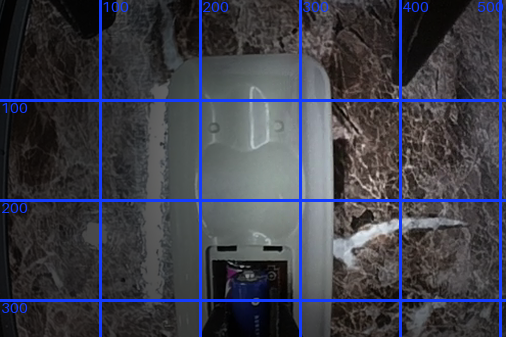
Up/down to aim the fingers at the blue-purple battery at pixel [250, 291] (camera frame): up
